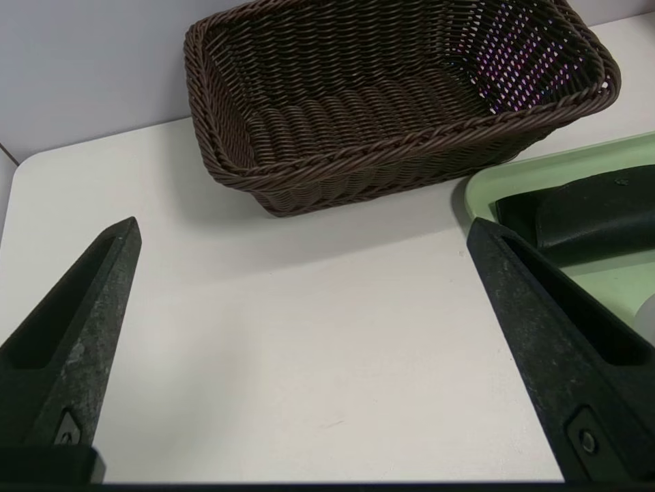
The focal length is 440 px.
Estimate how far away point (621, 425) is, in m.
0.07
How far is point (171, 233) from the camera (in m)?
0.41
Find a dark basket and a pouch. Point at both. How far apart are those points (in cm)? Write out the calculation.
Dark basket: at (391, 102), depth ≈ 43.9 cm
Pouch: at (610, 212), depth ≈ 31.3 cm
Gap in the image plane ≈ 16.9 cm
Depth gap = 43.9 − 31.3 = 12.6 cm
Distance = √(gap in the image plane² + depth gap²) = √(16.9² + 12.6²) = 21.1 cm
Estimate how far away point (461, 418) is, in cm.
29.4
